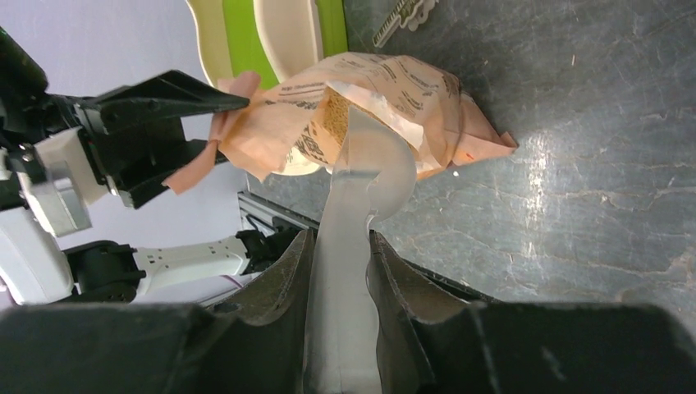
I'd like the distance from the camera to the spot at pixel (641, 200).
30.4 centimeters
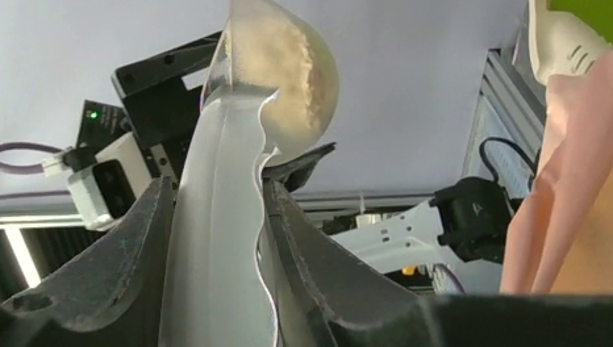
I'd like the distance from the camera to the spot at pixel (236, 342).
11.8 centimeters
